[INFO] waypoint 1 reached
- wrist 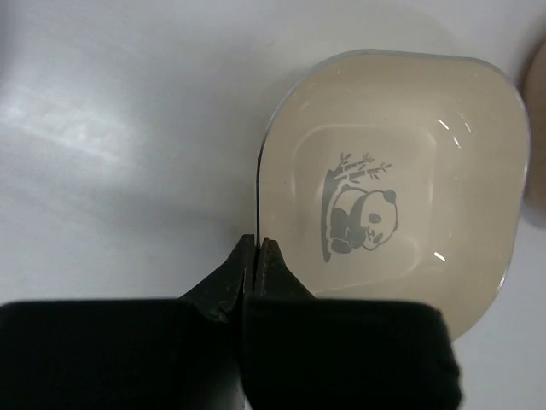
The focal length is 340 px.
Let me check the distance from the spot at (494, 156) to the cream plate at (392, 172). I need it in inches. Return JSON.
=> {"value_in": 2.2}
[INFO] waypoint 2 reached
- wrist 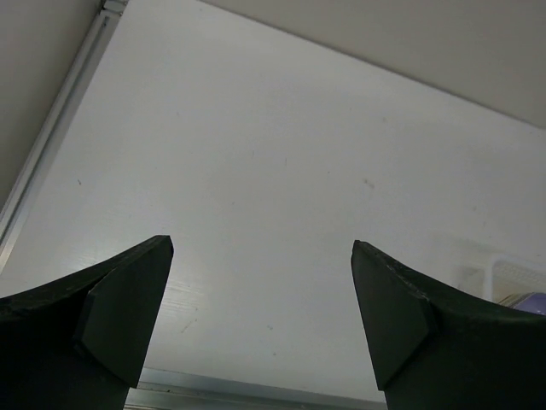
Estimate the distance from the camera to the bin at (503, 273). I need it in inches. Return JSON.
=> {"value_in": 23.9}
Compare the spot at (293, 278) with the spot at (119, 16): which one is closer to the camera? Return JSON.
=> {"value": "spot at (293, 278)"}
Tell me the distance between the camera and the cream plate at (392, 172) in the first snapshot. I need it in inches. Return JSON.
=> {"value_in": 6.9}
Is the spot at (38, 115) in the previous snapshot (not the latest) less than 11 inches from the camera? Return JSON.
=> {"value": true}
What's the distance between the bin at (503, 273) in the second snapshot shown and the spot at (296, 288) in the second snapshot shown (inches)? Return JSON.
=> {"value_in": 15.2}
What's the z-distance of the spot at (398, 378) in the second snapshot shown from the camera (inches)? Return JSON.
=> {"value_in": 3.6}
